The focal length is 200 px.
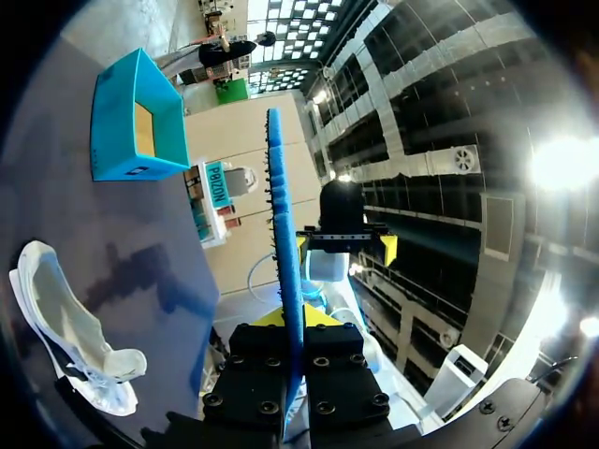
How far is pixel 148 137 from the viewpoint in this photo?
496 mm

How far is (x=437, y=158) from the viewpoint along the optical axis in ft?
9.903

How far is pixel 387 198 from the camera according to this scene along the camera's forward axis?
5197 millimetres

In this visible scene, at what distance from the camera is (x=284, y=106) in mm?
2339

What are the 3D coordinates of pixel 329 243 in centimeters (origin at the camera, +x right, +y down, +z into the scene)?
(4.7, 2.1, 28.7)

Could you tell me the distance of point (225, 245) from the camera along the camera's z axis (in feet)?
7.135

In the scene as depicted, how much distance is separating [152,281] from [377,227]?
56.2cm

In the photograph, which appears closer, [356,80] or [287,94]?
[287,94]

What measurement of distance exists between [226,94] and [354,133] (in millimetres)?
4060

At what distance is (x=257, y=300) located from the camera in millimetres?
2207

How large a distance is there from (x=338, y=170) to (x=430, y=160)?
12.789 feet

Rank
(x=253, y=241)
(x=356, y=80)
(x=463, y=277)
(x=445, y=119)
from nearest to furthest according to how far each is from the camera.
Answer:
1. (x=253, y=241)
2. (x=445, y=119)
3. (x=463, y=277)
4. (x=356, y=80)

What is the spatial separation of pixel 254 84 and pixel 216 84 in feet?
7.386

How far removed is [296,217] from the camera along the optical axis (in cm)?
232.6

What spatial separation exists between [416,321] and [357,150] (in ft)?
17.830

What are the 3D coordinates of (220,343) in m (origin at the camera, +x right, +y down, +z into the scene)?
(-1.056, 1.567, 2.235)

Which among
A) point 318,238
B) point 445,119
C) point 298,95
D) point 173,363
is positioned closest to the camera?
point 318,238

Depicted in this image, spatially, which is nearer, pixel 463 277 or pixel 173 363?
pixel 173 363

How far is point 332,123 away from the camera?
20.247ft

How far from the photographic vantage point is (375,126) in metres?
4.604

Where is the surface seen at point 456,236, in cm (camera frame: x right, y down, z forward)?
(334.9, 14.5, 319.3)

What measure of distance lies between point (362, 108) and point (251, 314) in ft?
18.033

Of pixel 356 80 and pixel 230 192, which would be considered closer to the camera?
pixel 230 192
